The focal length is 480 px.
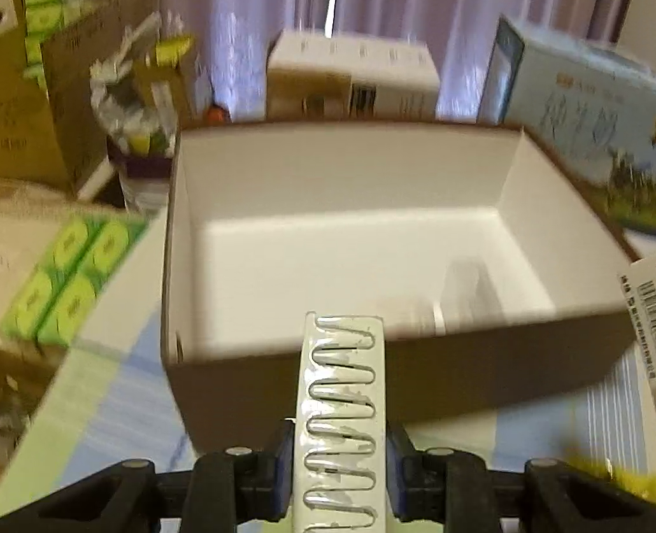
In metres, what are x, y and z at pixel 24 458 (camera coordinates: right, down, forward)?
(-0.228, 0.135, 0.280)

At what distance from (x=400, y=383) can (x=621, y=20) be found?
1.38m

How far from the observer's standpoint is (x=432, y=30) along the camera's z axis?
1.28 meters

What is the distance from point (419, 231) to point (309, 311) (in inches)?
6.36

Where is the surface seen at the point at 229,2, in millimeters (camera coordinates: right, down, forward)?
(-302, -812, 1278)

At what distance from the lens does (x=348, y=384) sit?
0.13 m

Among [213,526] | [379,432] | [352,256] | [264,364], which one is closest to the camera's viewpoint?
[213,526]

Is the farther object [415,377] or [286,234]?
[286,234]

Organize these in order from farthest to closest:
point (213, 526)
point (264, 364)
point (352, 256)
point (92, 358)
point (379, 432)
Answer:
1. point (352, 256)
2. point (92, 358)
3. point (264, 364)
4. point (379, 432)
5. point (213, 526)

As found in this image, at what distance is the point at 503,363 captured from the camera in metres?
0.28

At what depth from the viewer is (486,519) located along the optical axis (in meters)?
0.07

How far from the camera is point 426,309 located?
42.0cm

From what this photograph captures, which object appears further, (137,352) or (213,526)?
(137,352)

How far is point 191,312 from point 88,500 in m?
0.29

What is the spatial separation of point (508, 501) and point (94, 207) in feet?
3.33

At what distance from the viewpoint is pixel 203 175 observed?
16.93 inches

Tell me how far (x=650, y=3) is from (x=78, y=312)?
1.41 meters

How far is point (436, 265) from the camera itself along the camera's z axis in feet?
1.52

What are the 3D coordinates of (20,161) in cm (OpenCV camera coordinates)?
(-74.0, -27.4, 96.2)

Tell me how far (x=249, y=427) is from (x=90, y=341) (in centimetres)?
17.9

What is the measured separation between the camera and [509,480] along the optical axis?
86 millimetres

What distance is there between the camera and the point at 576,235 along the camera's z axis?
1.297 ft

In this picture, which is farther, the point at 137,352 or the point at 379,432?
the point at 137,352
